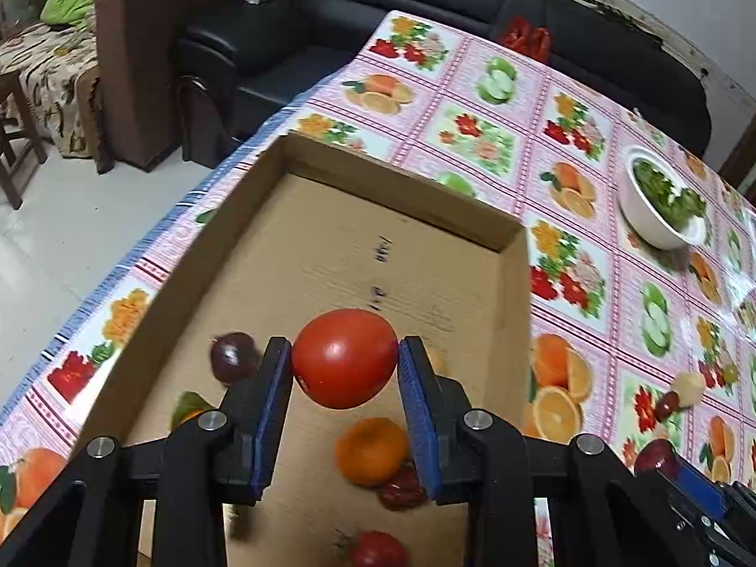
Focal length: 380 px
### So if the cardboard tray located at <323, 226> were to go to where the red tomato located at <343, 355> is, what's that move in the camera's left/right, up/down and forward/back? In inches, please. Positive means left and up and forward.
(-0.6, -1.8, -6.9)

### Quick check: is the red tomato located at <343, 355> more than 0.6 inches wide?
yes

